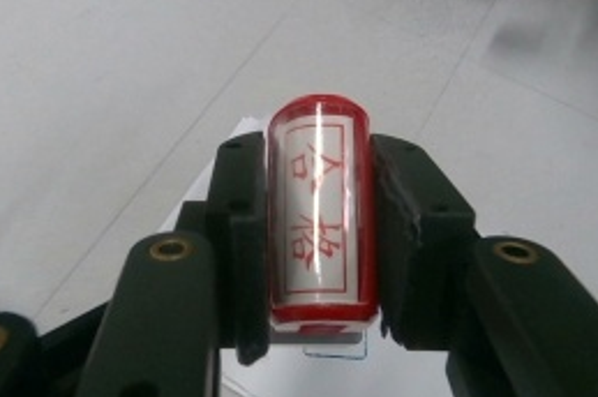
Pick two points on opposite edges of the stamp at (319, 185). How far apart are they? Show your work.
Physical span ≈ 4.9 cm
Endpoints: (316, 95), (324, 333)
Span in pixels = √((324 − 316)² + (333 − 95)²) = 238 px
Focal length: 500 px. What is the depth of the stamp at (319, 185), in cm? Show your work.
Depth = focal length × physical span ÷ span in pixels = 500 × 4.9 ÷ 238 = 10.3 cm
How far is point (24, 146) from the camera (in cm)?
22.2
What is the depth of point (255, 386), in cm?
18.2
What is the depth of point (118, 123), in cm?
23.0
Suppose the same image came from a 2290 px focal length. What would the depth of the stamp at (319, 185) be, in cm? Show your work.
Depth = focal length × physical span ÷ span in pixels = 2290 × 4.9 ÷ 238 = 47.1 cm
